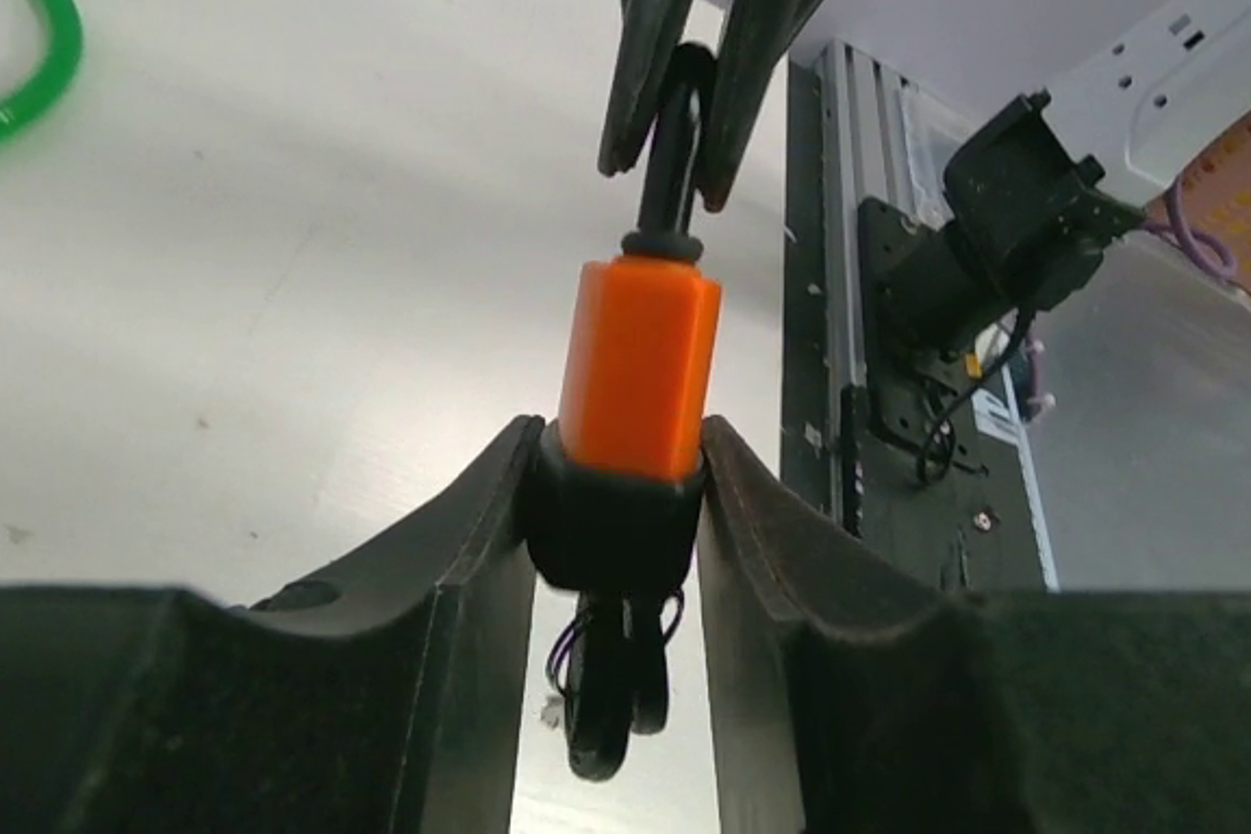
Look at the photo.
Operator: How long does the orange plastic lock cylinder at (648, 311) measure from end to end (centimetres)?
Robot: Approximately 2.7 centimetres.
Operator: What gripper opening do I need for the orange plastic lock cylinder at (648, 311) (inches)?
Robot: Around 0.7 inches across.
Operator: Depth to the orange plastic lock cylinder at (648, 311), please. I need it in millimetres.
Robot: Roughly 105 millimetres from the viewpoint.
